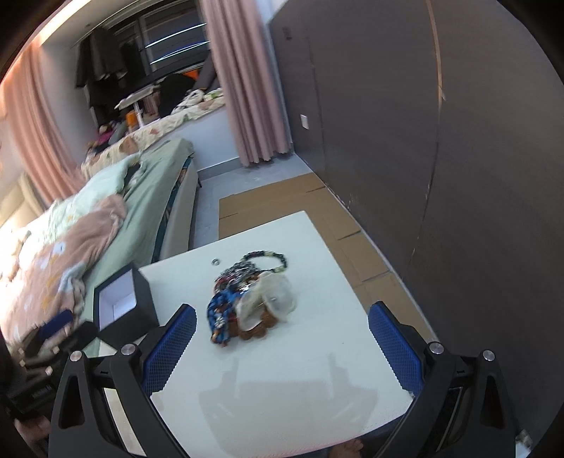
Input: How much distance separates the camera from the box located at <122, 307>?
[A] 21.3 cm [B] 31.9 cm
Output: [B] 31.9 cm
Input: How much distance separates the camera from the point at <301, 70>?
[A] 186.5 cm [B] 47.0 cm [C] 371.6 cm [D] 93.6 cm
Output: [D] 93.6 cm
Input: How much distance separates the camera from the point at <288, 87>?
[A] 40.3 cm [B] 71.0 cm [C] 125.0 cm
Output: [C] 125.0 cm
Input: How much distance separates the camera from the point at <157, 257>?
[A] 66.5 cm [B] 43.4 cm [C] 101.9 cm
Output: [A] 66.5 cm
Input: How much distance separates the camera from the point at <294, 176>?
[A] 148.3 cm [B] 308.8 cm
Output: [A] 148.3 cm
